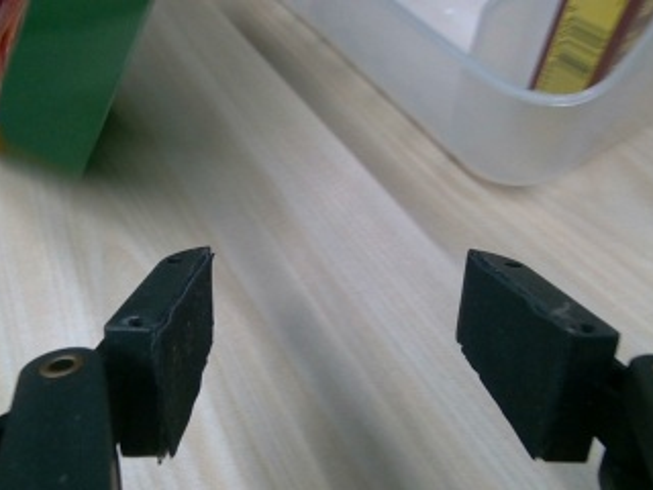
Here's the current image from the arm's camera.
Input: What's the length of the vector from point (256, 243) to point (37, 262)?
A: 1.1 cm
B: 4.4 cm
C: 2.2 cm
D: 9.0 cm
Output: D
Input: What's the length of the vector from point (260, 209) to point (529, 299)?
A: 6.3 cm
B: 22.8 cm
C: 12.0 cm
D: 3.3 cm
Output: C
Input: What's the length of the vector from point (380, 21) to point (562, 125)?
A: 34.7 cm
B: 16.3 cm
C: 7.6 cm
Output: C
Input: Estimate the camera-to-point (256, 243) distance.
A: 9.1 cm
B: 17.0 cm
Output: B
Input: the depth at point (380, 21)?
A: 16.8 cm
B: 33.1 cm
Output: A
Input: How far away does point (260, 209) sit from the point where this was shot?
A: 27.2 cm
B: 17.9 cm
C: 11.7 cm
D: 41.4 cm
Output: B
